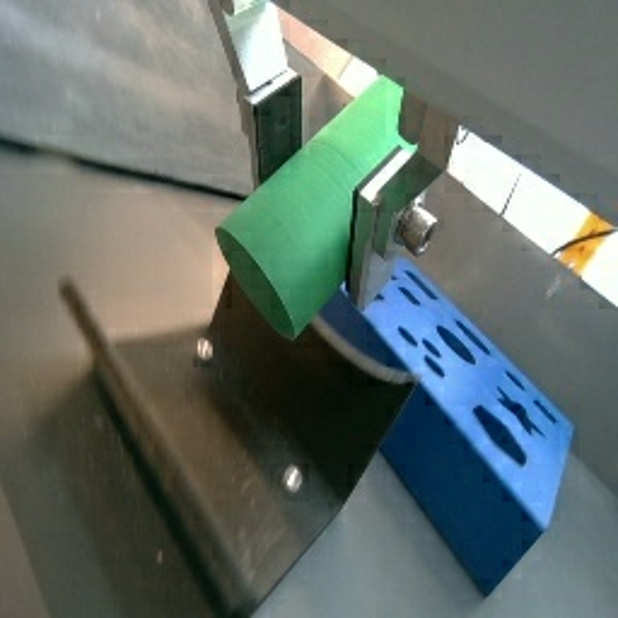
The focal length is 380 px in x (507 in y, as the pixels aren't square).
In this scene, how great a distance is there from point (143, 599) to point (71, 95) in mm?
302

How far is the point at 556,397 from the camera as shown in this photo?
0.500 meters

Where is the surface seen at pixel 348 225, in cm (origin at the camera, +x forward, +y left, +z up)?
(12.5, -1.5, 2.1)

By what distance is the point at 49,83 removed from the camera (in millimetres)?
293

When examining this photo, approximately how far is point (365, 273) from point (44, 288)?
0.179 meters

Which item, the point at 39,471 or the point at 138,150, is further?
the point at 138,150

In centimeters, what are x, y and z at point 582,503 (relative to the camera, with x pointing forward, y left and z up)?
(39.7, -29.9, -15.6)

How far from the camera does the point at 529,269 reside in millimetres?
528

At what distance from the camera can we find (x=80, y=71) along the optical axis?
1.029 ft

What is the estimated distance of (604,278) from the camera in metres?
0.561

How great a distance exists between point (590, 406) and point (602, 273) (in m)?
0.173

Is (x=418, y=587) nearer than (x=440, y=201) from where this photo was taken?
Yes

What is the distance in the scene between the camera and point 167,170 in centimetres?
37.5

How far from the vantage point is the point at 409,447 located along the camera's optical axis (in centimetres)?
25.2

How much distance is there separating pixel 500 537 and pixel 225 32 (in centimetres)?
23.8

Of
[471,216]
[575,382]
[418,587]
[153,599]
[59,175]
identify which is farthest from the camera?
[471,216]

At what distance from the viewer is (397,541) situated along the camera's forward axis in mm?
215

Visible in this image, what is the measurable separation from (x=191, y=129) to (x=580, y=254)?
54.5 centimetres

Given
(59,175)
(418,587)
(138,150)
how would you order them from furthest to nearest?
1. (138,150)
2. (59,175)
3. (418,587)

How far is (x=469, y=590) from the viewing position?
0.220 meters

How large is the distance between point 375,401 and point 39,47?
12.64 inches

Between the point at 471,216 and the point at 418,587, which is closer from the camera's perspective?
the point at 418,587

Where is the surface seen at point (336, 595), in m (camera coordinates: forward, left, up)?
(0.172, -0.016, -0.099)
